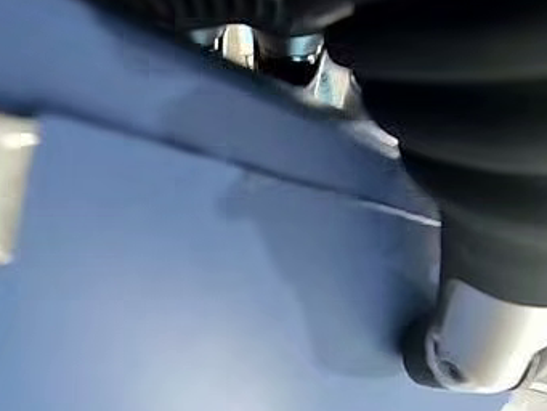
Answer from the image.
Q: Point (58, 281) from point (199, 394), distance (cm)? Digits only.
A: 3.7
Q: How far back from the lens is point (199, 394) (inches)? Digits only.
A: 3.5
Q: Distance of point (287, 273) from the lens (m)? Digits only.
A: 0.092
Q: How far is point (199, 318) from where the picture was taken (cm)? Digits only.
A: 8.4
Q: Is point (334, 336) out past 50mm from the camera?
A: yes
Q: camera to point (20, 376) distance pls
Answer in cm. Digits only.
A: 6.8
